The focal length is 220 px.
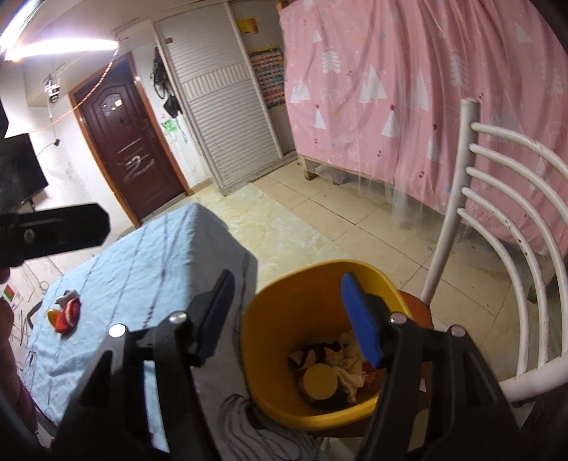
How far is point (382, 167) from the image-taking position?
42.55 inches

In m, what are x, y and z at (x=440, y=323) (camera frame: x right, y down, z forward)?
(0.631, 0.415, 0.673)

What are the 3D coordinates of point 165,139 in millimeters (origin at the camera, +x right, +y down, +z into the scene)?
(-1400, -969, 2096)

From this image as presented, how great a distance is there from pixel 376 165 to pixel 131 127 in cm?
256.4

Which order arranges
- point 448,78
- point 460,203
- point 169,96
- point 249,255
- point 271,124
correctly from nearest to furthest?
point 460,203
point 249,255
point 448,78
point 169,96
point 271,124

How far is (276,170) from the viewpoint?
2.283 metres

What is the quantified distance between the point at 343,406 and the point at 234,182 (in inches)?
83.30

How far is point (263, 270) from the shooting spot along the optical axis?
122.6 cm

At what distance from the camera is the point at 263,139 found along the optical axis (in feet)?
6.921

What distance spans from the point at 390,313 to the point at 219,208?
2030 millimetres

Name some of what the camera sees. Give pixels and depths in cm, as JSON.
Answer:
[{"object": "pale blue striped cloth", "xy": [142, 255], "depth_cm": 27.7}]

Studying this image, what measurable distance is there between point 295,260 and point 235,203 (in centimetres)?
98.8

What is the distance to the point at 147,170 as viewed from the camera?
2.177 m

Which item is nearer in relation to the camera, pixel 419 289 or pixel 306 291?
pixel 306 291

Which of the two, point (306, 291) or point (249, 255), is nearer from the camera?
point (306, 291)

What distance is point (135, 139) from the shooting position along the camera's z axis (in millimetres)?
1969

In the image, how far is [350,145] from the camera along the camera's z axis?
4.102 feet

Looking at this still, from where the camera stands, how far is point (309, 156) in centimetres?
163.2
